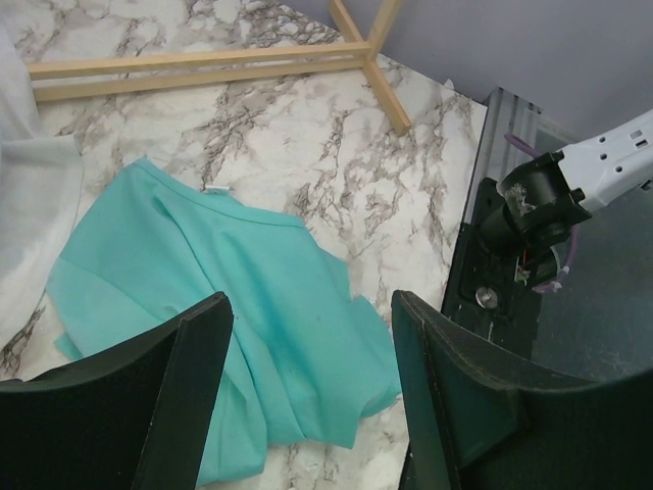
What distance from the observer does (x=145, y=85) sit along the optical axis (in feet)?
1.590

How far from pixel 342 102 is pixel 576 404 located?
582 mm

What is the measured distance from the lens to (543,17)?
568 mm

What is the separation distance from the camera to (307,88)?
22.47 inches

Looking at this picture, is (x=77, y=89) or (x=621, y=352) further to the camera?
(x=621, y=352)

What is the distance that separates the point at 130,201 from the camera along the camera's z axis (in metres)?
0.402

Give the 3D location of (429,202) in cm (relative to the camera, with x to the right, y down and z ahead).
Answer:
(13.4, -6.5, 54.3)

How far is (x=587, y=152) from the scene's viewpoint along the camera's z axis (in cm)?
39.6

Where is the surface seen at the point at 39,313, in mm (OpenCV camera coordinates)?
(-269, 59, 365)

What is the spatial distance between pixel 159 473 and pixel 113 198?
1.261 feet

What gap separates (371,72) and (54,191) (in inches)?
17.59

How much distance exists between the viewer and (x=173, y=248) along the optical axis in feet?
1.224

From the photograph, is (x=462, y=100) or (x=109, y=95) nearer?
(x=109, y=95)

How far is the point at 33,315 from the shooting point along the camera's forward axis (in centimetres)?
36.3

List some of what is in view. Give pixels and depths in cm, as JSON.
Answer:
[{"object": "teal cloth", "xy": [204, 265], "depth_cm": 36.9}]

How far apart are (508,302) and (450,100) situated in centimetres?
34.1

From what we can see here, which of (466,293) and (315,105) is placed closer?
(466,293)

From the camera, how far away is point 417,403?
109mm
